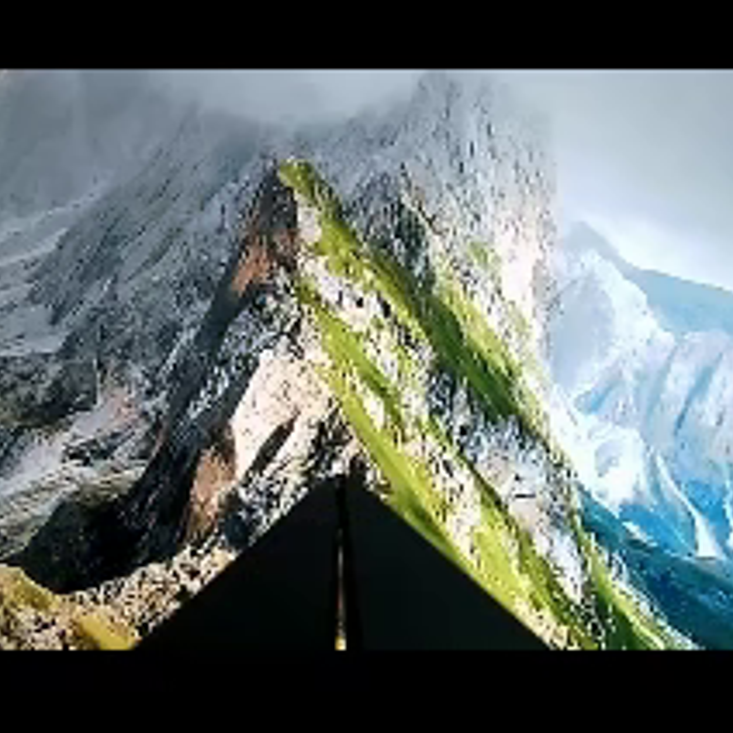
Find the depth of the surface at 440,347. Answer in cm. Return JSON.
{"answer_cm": 60.0}
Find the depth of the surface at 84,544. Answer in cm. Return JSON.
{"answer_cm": 59.2}
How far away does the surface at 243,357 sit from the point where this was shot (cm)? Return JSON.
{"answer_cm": 62.0}
